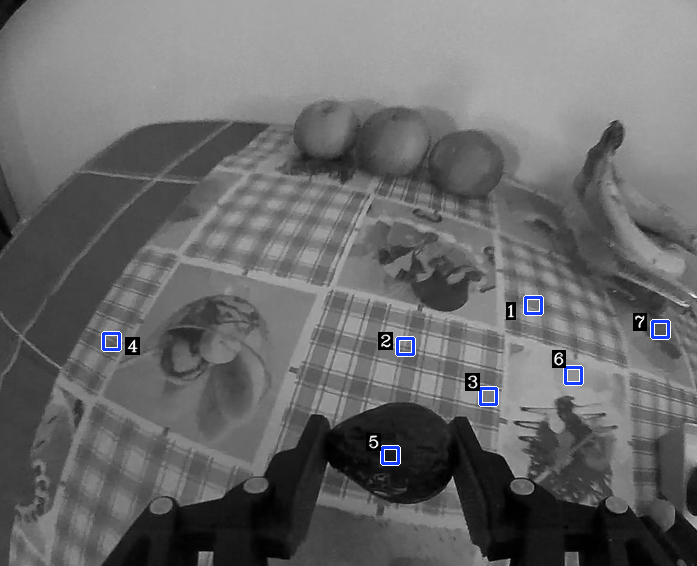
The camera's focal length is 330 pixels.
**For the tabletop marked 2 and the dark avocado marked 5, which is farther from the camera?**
the tabletop

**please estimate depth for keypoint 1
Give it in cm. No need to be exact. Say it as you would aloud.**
twenty-three centimetres

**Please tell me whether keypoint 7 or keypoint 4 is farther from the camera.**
keypoint 7

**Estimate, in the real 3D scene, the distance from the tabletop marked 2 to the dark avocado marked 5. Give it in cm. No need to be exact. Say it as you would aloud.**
twelve centimetres

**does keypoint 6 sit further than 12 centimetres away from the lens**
yes

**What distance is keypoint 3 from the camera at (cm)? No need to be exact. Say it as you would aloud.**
eighteen centimetres

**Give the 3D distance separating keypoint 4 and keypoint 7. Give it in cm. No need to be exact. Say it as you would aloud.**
fifty centimetres

